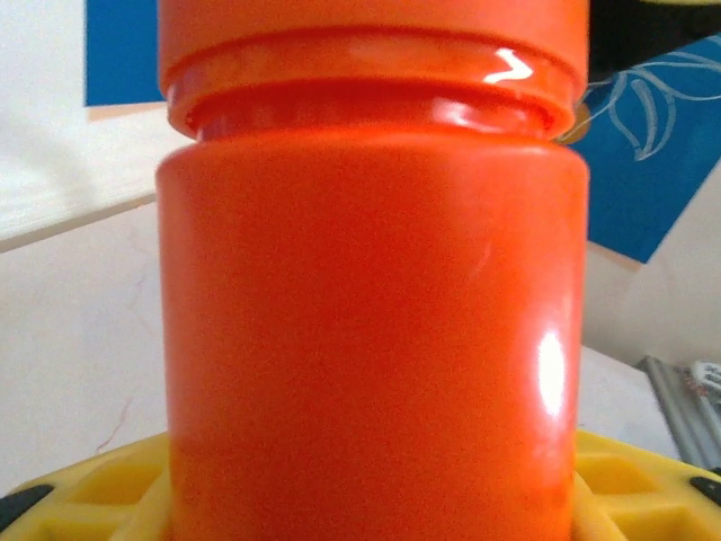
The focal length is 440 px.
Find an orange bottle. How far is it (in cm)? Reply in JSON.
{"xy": [371, 337], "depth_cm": 4.8}
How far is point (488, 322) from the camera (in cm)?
4.9
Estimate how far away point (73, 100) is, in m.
0.45
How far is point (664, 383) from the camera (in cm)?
60.2
